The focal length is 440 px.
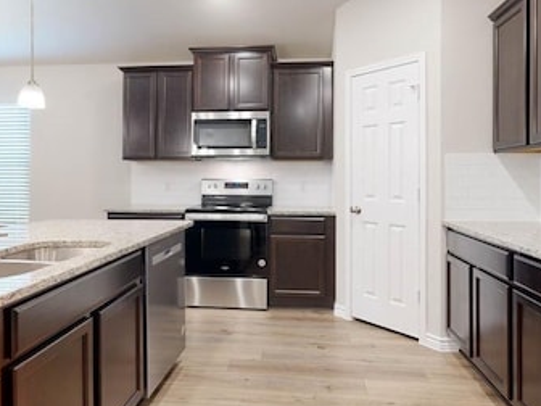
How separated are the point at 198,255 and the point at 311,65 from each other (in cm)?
212

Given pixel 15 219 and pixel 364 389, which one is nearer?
pixel 364 389

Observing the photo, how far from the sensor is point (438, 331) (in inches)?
123

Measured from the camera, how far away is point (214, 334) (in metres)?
3.49

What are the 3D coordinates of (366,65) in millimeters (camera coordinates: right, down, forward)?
(785, -1136, 3545)

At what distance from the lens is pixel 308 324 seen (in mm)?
3709

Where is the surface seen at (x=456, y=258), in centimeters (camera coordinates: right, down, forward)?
(120, 35, 288)

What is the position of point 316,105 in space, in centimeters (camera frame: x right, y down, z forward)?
(45, -97, 427)

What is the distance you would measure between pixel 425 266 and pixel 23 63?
16.2 feet

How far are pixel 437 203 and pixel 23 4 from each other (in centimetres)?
385

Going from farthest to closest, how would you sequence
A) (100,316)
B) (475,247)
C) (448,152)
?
(448,152), (475,247), (100,316)

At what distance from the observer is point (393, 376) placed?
9.08ft

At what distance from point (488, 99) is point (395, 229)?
1.14 m

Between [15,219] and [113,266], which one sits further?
[15,219]

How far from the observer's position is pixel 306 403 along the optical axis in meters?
2.45

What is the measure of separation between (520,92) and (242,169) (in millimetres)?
2809

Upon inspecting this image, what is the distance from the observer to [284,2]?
12.4 feet

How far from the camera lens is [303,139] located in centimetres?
431

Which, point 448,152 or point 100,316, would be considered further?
point 448,152

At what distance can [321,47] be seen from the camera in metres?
4.61

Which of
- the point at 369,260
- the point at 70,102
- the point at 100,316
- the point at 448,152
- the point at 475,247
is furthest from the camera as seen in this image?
the point at 70,102

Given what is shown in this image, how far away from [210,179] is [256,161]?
0.54 m

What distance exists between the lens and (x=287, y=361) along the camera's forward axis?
2.99m
